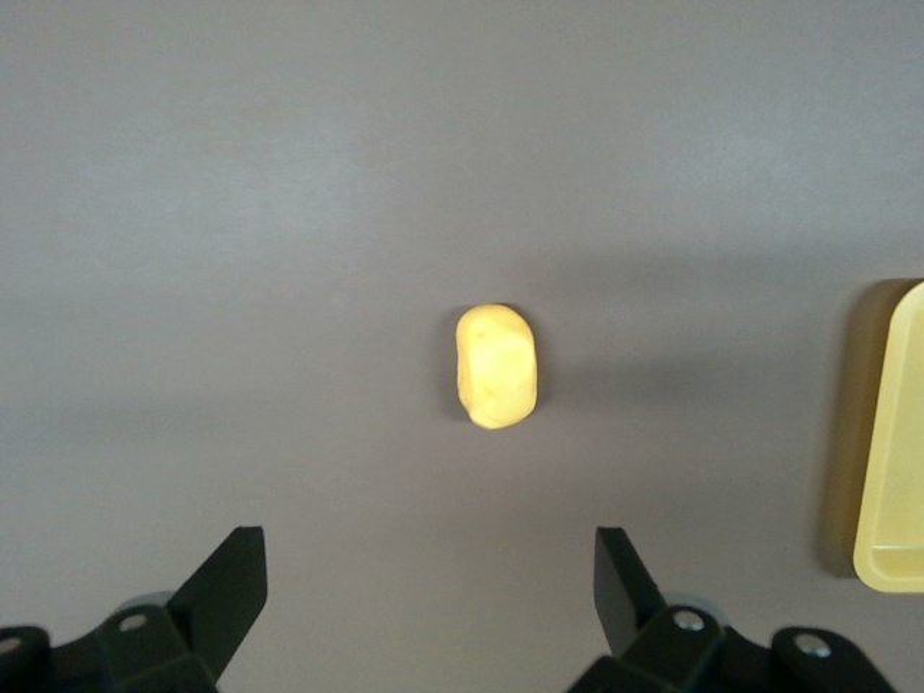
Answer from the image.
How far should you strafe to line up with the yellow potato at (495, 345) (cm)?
Roughly 3.0 cm right for the yellow potato at (495, 345).

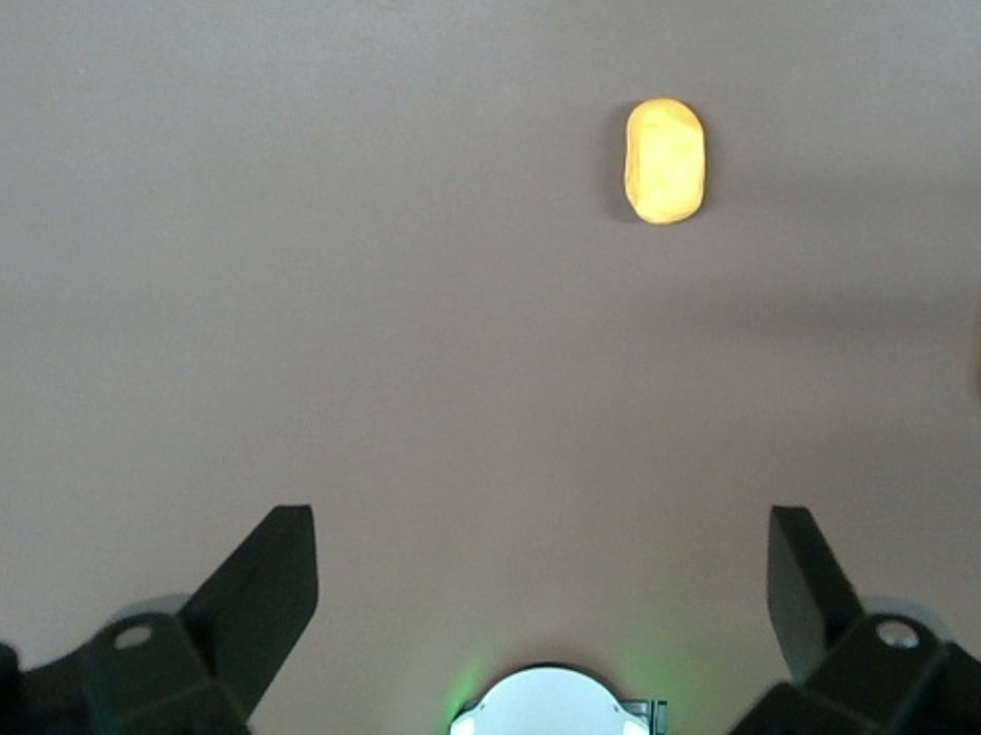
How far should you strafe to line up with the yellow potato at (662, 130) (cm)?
Roughly 5.9 cm right for the yellow potato at (662, 130).

